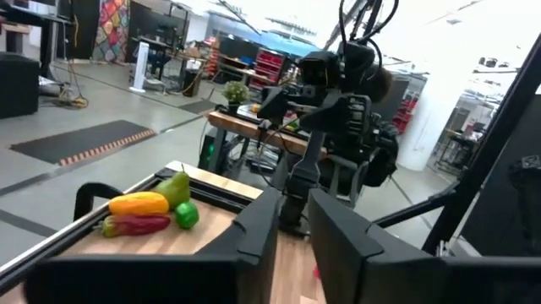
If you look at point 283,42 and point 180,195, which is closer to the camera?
point 180,195

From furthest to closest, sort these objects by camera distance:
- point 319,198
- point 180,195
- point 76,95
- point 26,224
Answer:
point 76,95
point 26,224
point 180,195
point 319,198

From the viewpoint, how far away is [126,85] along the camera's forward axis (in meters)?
5.284

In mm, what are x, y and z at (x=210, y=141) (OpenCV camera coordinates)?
(-499, -103, 2200)

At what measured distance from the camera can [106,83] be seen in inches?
198.98

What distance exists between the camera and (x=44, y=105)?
3275 mm

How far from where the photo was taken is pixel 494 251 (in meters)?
2.512

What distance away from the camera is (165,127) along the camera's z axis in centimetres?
381.9

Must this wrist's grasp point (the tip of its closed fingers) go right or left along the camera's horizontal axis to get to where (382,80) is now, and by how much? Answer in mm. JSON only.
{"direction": "right", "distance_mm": 163}

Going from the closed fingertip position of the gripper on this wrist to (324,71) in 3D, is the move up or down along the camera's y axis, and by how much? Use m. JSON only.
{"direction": "up", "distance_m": 0.154}

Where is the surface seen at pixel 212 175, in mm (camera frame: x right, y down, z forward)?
(-189, 67, 868)

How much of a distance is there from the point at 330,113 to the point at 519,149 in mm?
3062

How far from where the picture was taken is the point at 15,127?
8.526 feet

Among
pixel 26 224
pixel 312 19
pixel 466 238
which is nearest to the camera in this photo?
pixel 26 224

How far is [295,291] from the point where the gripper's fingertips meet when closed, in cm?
48.2

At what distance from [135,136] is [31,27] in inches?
75.79

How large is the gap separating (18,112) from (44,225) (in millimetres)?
1948

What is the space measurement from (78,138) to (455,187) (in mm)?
3216

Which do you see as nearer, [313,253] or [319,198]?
[319,198]

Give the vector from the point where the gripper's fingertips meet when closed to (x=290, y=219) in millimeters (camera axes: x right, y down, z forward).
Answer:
(37, 151, 597)

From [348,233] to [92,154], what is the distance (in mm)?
3017

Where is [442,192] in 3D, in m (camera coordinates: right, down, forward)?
(0.406, 0.093, 0.648)

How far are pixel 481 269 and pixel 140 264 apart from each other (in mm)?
44

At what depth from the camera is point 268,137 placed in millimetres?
1693

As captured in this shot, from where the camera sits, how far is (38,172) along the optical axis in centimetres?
205.4

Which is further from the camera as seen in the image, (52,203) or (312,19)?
(312,19)

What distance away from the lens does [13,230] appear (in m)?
1.499
